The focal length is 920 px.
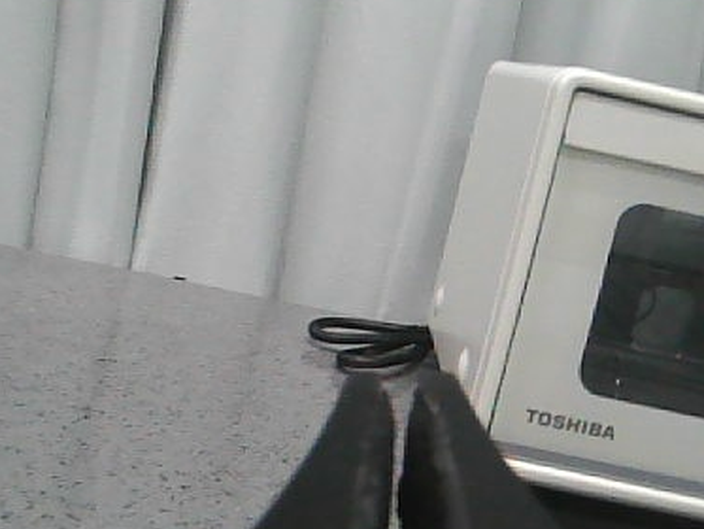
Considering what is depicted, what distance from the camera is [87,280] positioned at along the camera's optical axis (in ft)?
2.13

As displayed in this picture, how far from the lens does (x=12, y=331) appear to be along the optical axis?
0.53m

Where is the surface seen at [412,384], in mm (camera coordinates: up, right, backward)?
(-72, 37, -569)

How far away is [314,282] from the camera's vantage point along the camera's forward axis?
2.308 ft

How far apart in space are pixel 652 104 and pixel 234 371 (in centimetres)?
28.4

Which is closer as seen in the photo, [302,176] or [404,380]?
[404,380]

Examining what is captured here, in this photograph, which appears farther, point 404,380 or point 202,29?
point 202,29

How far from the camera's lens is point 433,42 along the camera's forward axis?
657mm

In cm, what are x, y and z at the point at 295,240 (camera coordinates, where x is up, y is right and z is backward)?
(1.8, -4.2, -69.8)

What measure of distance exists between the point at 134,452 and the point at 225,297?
0.26 meters

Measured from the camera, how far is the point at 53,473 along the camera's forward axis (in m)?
0.40

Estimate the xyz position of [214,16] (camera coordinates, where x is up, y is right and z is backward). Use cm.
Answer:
(17.6, -9.8, -65.0)

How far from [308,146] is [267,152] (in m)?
0.03

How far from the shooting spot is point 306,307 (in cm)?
69.2

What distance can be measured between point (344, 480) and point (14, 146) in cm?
64.5

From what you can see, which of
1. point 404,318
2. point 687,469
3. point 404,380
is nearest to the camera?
point 687,469

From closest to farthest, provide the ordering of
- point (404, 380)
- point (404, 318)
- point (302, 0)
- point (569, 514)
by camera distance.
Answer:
point (569, 514) → point (404, 380) → point (302, 0) → point (404, 318)

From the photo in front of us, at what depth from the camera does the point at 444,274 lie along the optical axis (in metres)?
0.57

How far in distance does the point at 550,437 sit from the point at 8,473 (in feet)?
0.74

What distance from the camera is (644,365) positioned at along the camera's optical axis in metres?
0.41

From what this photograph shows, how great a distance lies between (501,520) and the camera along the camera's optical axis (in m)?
0.08

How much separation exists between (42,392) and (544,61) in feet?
1.40

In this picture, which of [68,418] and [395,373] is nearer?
[68,418]
